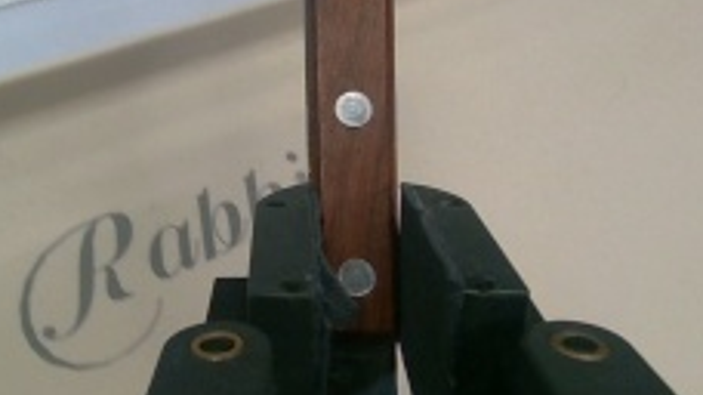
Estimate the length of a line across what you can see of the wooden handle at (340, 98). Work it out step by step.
Physical size ~ 1.3 cm
Endpoints: (310, 99), (393, 97)
Apparent size = sqrt((393 - 310)**2 + (99 - 97)**2) = 83 px
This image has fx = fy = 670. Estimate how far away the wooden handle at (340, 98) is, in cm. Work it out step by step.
Distance from the camera = focal length * physical size / apparent size = 670 * 1.3 / 83 = 10.5 cm
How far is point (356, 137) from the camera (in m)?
0.104
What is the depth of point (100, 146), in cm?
16.1
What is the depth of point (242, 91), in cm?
17.9
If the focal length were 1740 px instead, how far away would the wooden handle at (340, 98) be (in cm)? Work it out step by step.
Distance from the camera = focal length * physical size / apparent size = 1740 * 1.3 / 83 = 27.3 cm
